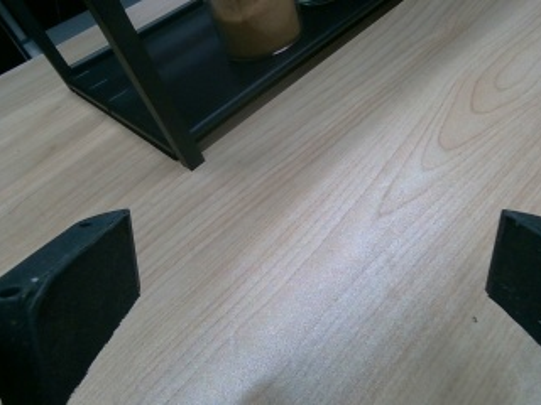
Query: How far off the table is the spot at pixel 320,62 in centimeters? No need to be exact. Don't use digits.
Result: zero centimetres
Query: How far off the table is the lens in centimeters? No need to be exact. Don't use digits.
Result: eleven centimetres
